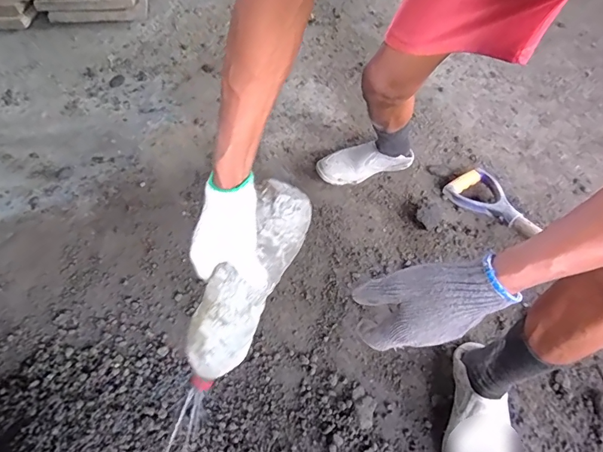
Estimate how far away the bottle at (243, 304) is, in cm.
52.6
